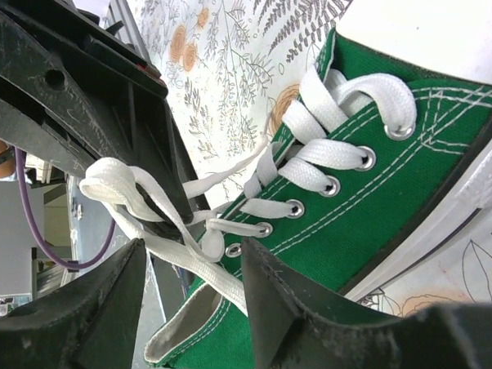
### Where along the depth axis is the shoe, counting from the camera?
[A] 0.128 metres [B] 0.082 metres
A

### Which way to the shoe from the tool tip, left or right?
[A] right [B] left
A

